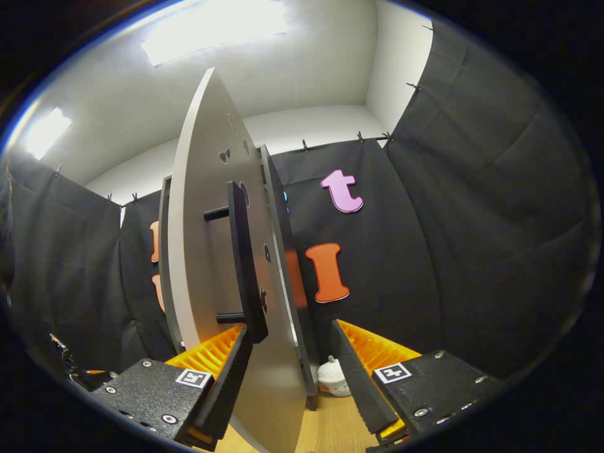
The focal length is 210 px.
1. Work out how far the surface at 423,187 is from the cabinet door @ 209,264. Measure in mm. Format: JSON
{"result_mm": 869}
2. Let me know the depth of the surface at 405,177. Measure in mm. Format: JSON
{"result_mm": 820}
3. please estimate depth for the surface at 438,241
Measure in mm. Format: JSON
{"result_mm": 683}
